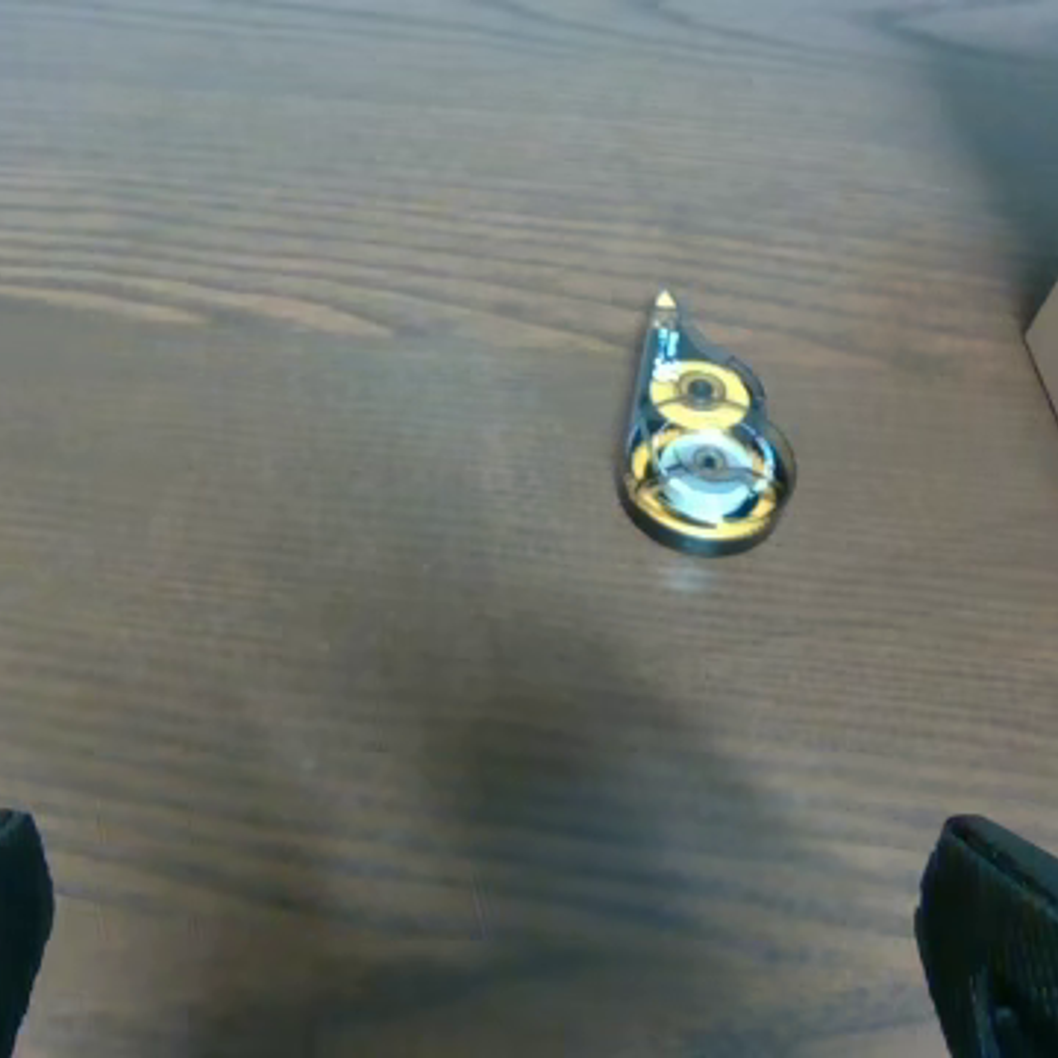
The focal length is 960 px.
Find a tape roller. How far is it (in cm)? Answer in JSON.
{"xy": [709, 465], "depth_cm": 25.8}
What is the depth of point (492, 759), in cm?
21.9
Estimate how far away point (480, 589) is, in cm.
24.7
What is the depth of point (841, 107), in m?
0.397
